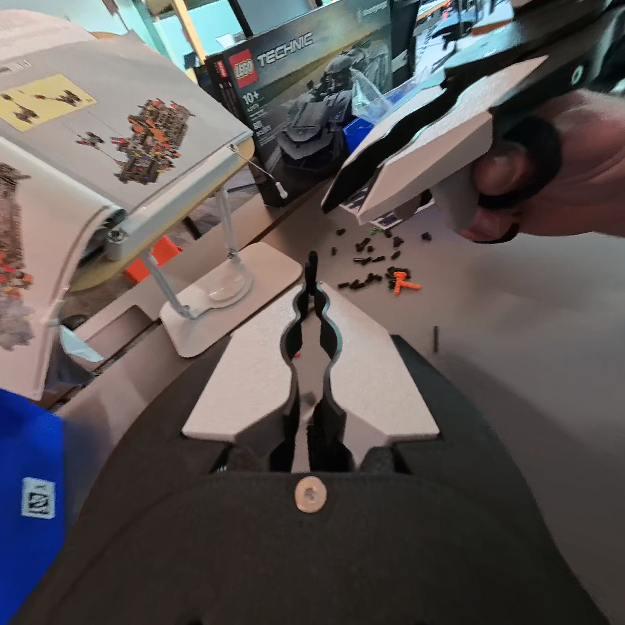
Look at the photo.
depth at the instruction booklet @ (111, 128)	28.4 centimetres
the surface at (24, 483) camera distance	25.2 centimetres
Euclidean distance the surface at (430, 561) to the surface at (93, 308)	275.3 centimetres
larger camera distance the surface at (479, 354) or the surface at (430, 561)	the surface at (479, 354)
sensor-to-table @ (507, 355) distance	24.9 centimetres
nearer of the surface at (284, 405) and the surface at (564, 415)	the surface at (284, 405)
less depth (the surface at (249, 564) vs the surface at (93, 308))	the surface at (249, 564)
